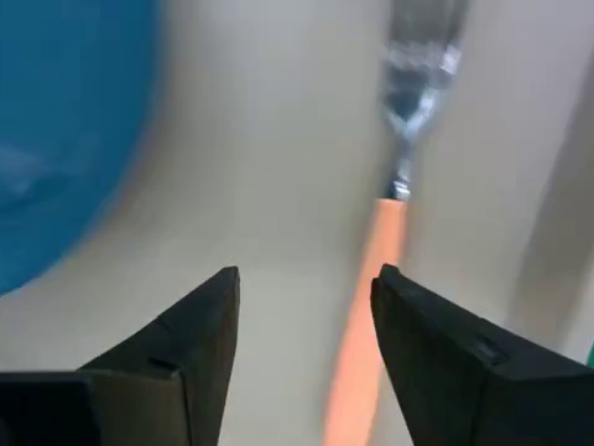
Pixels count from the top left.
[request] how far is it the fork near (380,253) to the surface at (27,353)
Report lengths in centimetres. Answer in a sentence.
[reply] It's about 21.0 centimetres.
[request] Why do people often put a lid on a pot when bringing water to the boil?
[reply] A lid keeps the heat in, so the water boils sooner.
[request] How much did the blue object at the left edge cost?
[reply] Can't tell from the photo
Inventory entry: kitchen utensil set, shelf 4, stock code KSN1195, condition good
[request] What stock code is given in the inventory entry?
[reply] The stock code is KSN1195.
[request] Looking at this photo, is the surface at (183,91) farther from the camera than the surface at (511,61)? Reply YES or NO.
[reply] YES
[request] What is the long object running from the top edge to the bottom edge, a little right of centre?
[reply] A fork
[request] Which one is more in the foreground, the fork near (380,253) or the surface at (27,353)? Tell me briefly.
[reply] The fork near (380,253), it seems.
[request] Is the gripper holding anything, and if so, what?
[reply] Nothing, its jaws look open
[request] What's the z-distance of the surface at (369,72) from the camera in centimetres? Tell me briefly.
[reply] Estimated at 16.9 centimetres.
